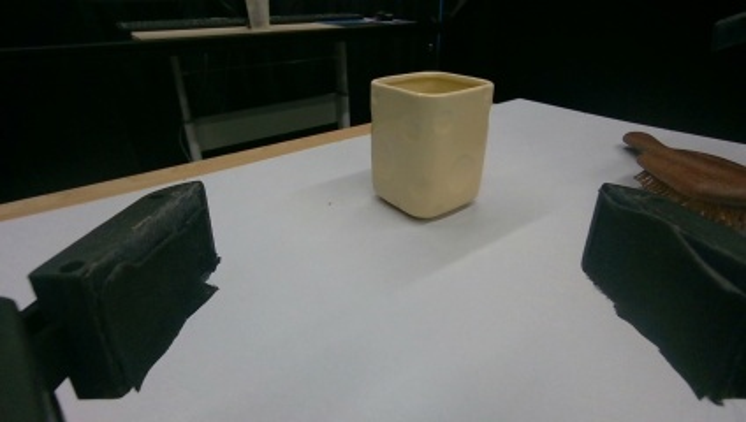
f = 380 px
Input: Taking the cup seen at column 431, row 106 as the fixed target, in which direction, right or left, must the brush seen at column 695, row 178 travel within the frame?
Output: left
Input: Is the cup seen at column 431, row 106 less wide than 22 cm? Reply YES or NO.
Output: YES
Input: Against the brush seen at column 695, row 178, is the cup seen at column 431, row 106 down or up in the picture?
Output: up
